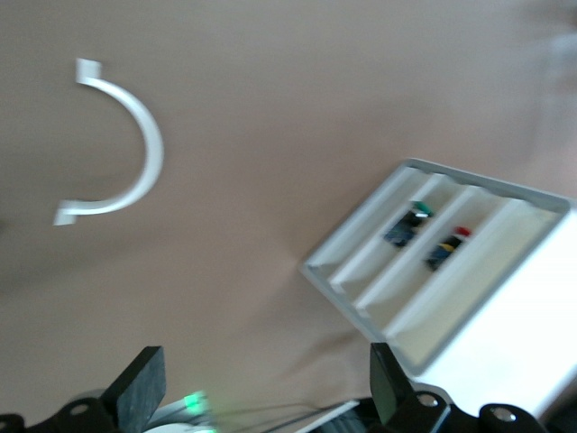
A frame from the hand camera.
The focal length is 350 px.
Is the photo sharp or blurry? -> Blurry
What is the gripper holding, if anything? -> Nothing
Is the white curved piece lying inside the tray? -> No
Compare the depth of point (477, 157) and the green-capped button near (411, 222). Which is farther? -> point (477, 157)
